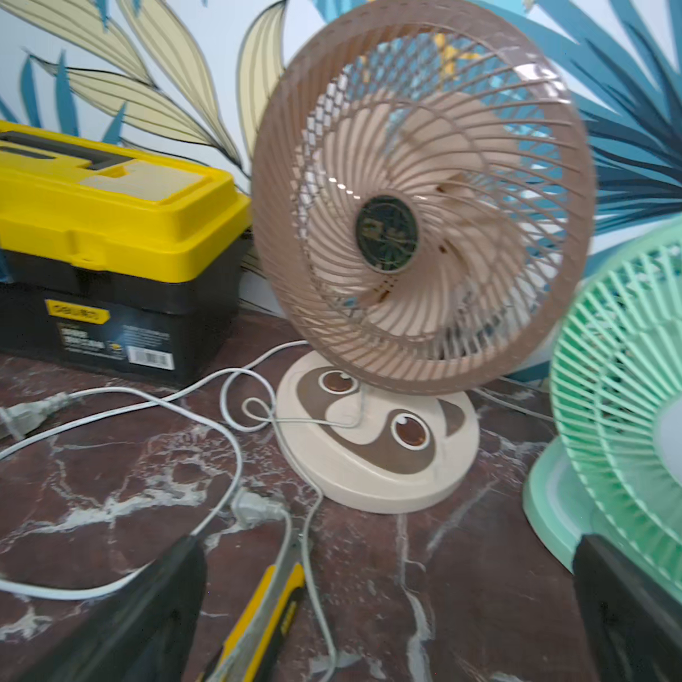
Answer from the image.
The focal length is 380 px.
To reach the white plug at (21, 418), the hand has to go left.
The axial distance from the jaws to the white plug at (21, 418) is 189 millimeters.
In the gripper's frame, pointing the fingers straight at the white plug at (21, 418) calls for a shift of 307 millimeters left and 109 millimeters down.
